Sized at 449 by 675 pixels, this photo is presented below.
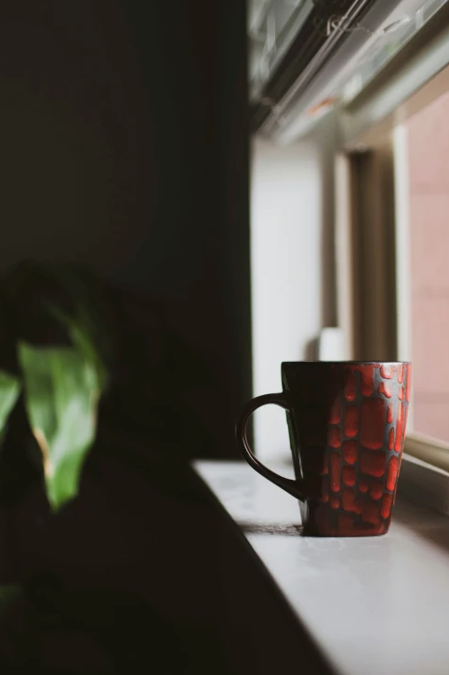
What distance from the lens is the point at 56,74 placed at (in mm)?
1298

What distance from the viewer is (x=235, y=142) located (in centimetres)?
111

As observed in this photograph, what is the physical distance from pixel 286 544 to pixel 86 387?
13.6 inches

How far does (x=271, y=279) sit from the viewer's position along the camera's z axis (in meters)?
0.89

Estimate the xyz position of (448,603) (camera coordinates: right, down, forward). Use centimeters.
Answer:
(12, 14, 36)

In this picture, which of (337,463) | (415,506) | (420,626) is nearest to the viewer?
(420,626)

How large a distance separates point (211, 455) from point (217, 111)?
0.63m

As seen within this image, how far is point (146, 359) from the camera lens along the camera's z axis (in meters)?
1.09

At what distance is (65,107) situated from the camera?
1.29 m

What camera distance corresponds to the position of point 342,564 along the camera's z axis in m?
0.43

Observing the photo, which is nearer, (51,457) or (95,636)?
(51,457)

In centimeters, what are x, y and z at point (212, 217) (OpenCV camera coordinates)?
(-2, -23, 130)

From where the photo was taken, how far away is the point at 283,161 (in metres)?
0.90

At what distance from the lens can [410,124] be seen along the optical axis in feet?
2.48

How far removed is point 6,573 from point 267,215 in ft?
2.12

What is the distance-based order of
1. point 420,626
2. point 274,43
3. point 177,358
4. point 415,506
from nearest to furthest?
point 420,626 < point 415,506 < point 274,43 < point 177,358

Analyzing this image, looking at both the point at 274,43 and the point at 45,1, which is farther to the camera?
the point at 45,1

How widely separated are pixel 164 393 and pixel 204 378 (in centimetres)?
7

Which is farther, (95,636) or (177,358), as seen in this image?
(177,358)

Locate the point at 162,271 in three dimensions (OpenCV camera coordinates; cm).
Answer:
(-12, -12, 129)

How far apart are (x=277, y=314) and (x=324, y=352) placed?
79 millimetres

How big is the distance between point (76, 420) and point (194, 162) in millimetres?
722

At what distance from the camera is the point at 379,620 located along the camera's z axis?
1.12ft
